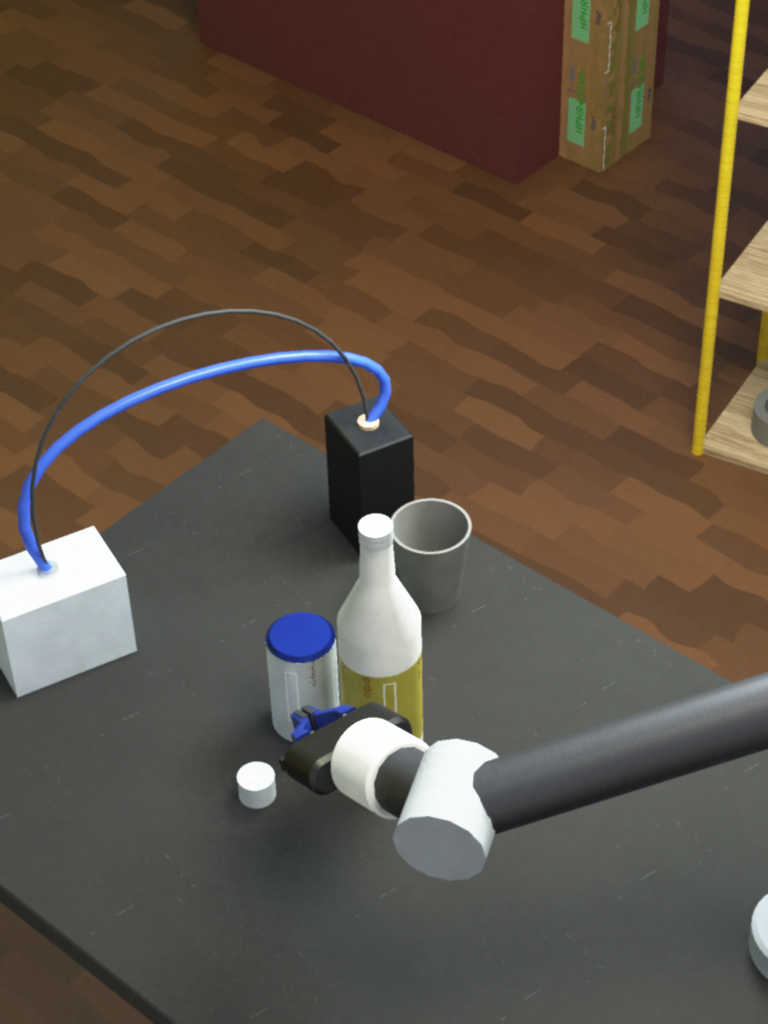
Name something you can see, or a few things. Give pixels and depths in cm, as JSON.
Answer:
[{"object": "cup", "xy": [431, 551], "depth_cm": 218.4}, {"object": "can", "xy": [301, 667], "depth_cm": 195.6}]

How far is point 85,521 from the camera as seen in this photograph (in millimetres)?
3344

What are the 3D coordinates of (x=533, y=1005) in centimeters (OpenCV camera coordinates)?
(12.9, 42.5, 180.6)

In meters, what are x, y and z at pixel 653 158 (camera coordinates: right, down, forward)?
(0.525, -0.689, 4.086)

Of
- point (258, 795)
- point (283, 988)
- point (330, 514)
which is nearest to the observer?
point (283, 988)

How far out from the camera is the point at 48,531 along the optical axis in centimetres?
332.9

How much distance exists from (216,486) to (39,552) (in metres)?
0.321

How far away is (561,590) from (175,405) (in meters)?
1.498

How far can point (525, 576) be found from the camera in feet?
7.217

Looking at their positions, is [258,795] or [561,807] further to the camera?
[258,795]

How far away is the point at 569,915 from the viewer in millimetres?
1875

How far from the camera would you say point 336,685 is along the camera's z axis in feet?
6.588

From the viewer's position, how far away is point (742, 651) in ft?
10.162

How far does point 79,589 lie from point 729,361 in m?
1.833

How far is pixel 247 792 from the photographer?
6.437 feet

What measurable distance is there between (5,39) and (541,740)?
9.566 ft

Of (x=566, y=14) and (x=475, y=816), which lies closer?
(x=475, y=816)

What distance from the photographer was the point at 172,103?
4.280 m
